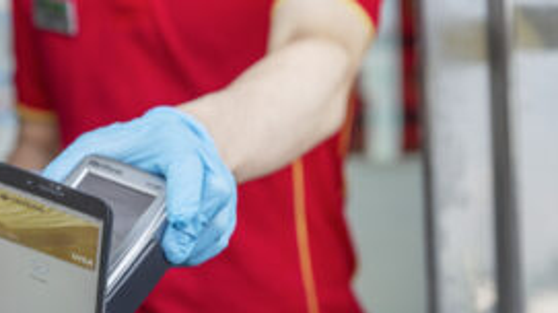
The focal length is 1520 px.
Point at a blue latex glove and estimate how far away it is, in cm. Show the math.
Location: (180, 171)
Opposite edges: (106, 126), (231, 229)
Size in the image = √((231 − 106)² + (229 − 126)²) = 162 px
True size ≈ 11.9 cm
Distance = focal length × true size ÷ size in the image = 1520 × 11.9 ÷ 162 = 111.7 cm
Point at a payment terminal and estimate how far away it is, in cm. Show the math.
Location: (128, 229)
Opposite edges: (116, 161), (136, 307)
Size in the image = √((136 − 116)² + (307 − 161)²) = 147 px
True size ≈ 10.7 cm
Distance = focal length × true size ÷ size in the image = 1520 × 10.7 ÷ 147 = 110.6 cm
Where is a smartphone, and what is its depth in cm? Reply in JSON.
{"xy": [38, 276], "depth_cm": 105.0}
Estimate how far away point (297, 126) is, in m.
1.274
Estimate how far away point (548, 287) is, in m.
1.455
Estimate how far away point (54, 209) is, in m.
1.058
